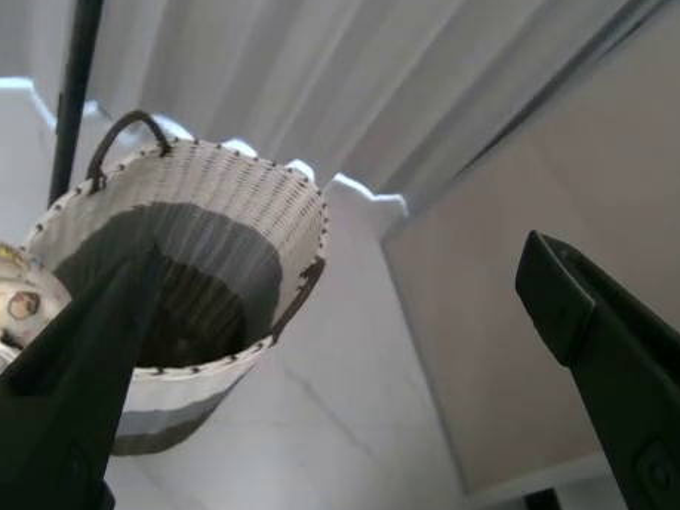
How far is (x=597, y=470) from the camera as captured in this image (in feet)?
3.201

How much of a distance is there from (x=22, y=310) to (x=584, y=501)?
1.247 metres

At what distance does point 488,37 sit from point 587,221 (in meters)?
0.542

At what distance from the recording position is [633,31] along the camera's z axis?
3.934ft

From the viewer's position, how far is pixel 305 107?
1.326 m

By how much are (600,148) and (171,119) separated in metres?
1.086

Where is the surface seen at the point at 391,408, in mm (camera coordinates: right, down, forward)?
(128, 386, 1207)

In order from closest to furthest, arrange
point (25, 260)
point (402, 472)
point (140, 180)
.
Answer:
point (25, 260)
point (140, 180)
point (402, 472)

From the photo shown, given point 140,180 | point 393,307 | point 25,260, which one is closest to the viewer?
point 25,260

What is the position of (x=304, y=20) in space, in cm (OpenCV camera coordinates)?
(-8.6, -55.7, 112.9)

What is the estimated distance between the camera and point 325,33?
1.155 m

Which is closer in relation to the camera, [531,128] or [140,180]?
[140,180]

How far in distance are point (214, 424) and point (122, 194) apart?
19.89 inches

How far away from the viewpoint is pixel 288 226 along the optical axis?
34.36 inches

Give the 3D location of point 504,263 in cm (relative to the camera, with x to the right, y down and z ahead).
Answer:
(40.6, 2.1, 121.6)

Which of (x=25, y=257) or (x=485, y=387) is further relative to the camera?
(x=485, y=387)

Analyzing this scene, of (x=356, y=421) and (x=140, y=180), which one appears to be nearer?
(x=140, y=180)

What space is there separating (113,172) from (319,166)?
3.127 feet

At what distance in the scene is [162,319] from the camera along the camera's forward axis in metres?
0.975

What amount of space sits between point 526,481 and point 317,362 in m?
0.532

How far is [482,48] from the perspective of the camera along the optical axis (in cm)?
128.1

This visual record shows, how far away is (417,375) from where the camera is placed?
1.316 metres

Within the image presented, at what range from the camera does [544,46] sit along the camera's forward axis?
1312mm
